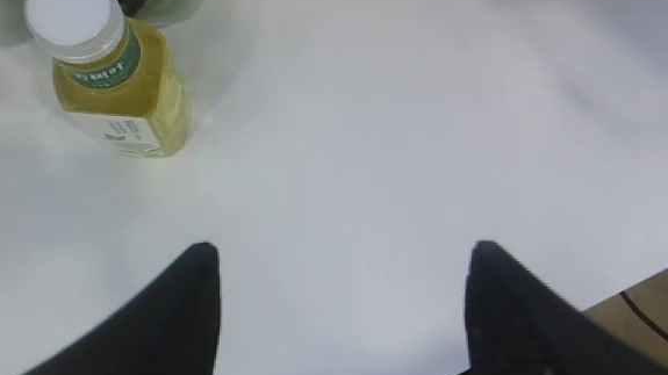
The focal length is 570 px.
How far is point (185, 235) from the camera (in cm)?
44.3
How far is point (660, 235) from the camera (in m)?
0.496
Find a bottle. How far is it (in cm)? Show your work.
Pixel: (117, 83)
Endpoints: (55, 87), (165, 41)
Size in pixels = √((165 - 55)² + (87 - 41)²) = 119 px
Actual size ≈ 6.6 cm
Depth = focal length × actual size / size in pixels = 570 × 6.6 / 119 = 31.6 cm
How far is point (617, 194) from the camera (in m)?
0.499
